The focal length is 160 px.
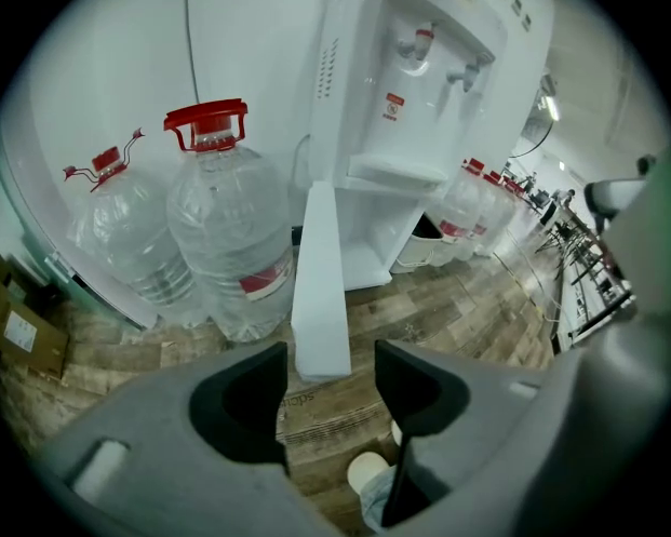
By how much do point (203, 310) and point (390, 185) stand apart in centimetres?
58.1

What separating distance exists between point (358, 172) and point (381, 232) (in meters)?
0.340

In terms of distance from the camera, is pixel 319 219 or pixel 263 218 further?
pixel 263 218

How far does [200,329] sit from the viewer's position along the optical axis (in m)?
0.415

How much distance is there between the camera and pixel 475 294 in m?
0.696

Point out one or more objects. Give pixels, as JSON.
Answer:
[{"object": "white water dispenser", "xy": [421, 111]}]

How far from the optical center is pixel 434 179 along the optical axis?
26.1 centimetres

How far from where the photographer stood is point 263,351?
79 mm

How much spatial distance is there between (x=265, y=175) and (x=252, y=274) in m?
0.187

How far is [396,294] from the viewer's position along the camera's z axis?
626 mm

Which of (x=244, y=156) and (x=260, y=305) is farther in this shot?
(x=260, y=305)

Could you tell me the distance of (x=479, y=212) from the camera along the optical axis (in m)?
0.540

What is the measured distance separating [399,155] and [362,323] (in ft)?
1.594

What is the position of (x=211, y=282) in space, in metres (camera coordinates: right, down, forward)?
(-0.252, 0.030, 0.283)

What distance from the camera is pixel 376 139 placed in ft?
0.767

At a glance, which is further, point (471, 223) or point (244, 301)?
point (471, 223)

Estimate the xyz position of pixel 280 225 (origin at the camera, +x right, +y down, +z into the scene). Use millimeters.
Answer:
(-107, -84, 299)

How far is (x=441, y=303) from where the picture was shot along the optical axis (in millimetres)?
632
